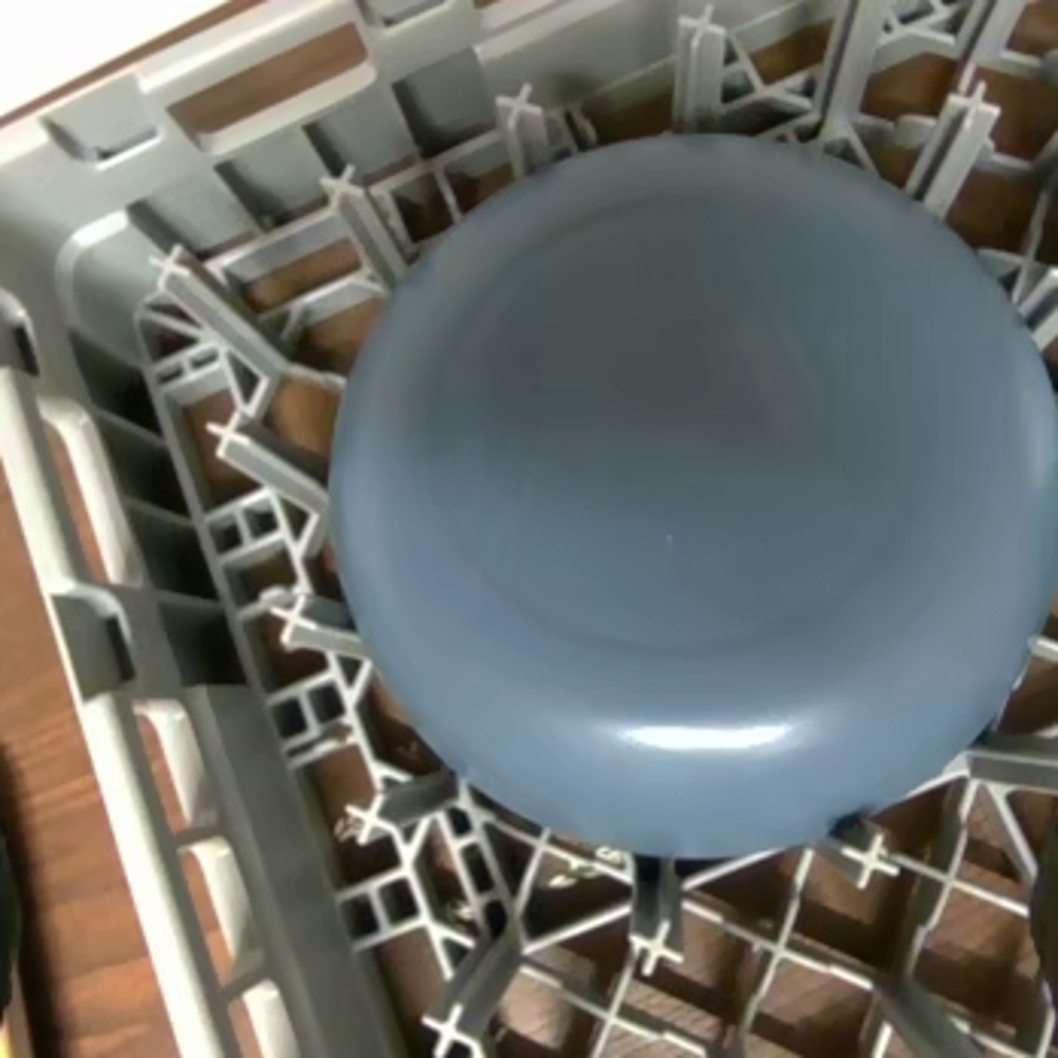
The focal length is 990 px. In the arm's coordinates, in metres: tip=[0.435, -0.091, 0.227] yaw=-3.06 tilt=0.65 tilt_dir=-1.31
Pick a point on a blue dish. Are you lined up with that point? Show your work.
Blue dish: pixel (700, 500)
Spot straight below the gripper: (612, 816)
Offset right in the picture ≈ 0.022 m
Offset up in the picture ≈ 0.071 m
Picture right, in the arm's axes = (cos(yaw), sin(yaw)) = (cos(-3.06), sin(-3.06)) = (-0.997, -0.082)
Picture up, in the arm's axes = (-sin(yaw), cos(yaw)) = (0.082, -0.997)
Move = offset right × picture right + offset up × picture up = 0.022 × (-0.997, -0.082) + 0.071 × (0.082, -0.997) = (-0.016, -0.073) m
Target = tip + move = (0.435, -0.091) + (-0.016, -0.073) = (0.419, -0.164) m
Length of the move = √((-0.016)² + (-0.073)²) = 0.075 m
Lined up (within 0.02 m)? 0.075 ≥ 0.02, so no
